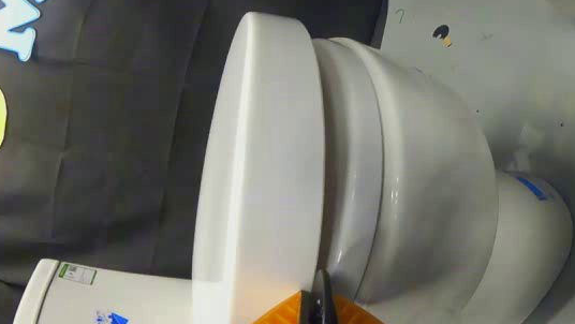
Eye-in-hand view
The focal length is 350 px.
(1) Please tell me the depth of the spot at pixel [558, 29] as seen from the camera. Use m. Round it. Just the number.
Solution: 0.42
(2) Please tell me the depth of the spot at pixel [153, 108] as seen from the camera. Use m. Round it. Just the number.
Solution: 0.96
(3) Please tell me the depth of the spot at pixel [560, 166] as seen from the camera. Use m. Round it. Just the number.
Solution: 0.40
